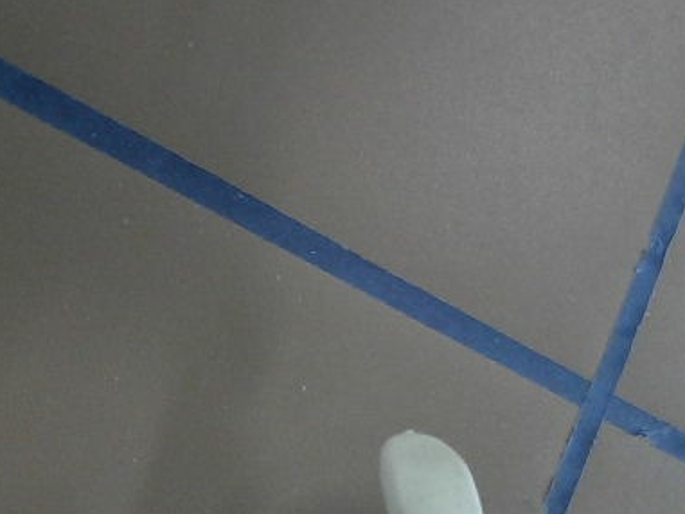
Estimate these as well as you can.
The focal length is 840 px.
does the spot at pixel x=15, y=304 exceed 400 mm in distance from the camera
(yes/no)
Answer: no
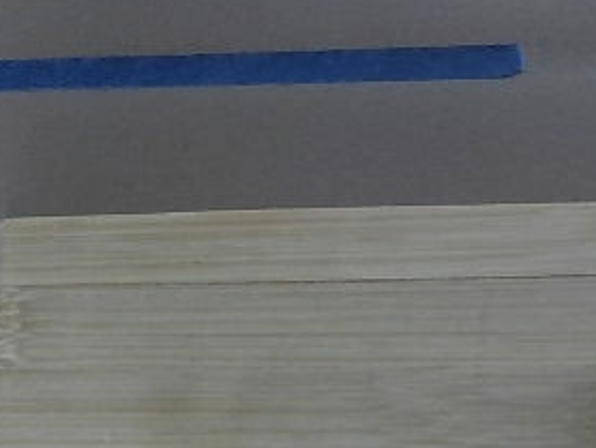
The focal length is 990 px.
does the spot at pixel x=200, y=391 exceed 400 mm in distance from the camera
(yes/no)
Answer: no
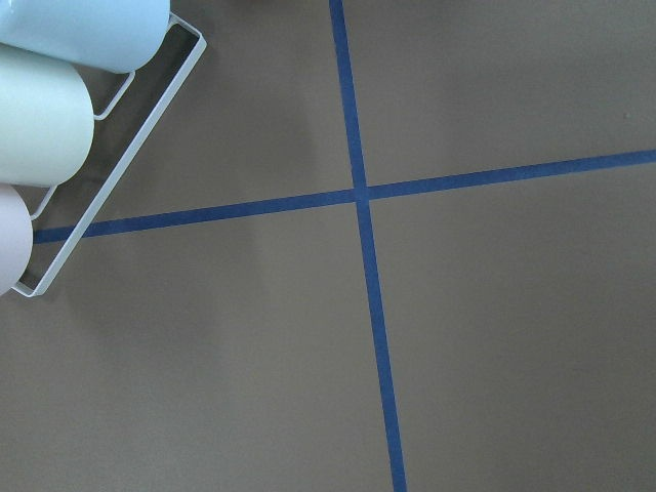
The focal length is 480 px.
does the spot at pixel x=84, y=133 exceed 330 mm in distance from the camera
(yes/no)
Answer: no
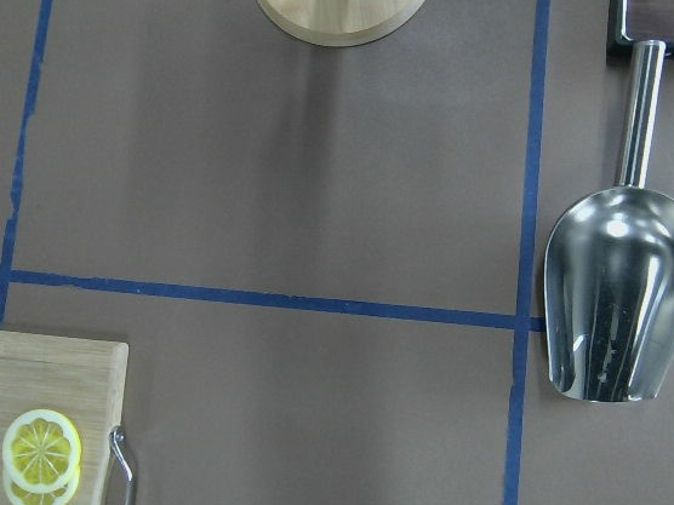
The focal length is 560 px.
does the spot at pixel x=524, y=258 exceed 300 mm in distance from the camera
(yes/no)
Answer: yes
